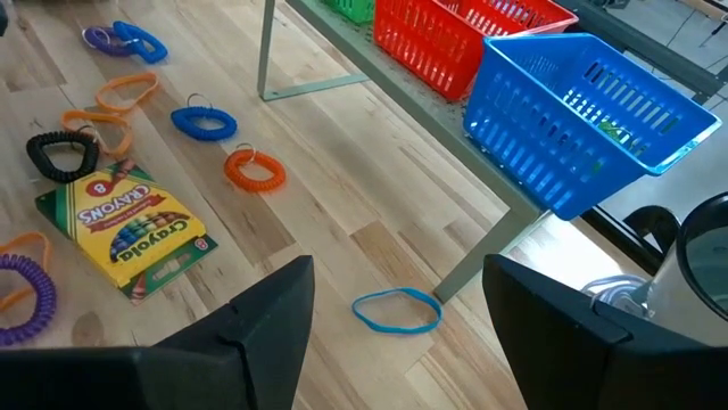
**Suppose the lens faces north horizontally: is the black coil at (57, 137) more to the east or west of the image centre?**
west

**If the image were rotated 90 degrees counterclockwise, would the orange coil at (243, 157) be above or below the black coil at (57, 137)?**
above

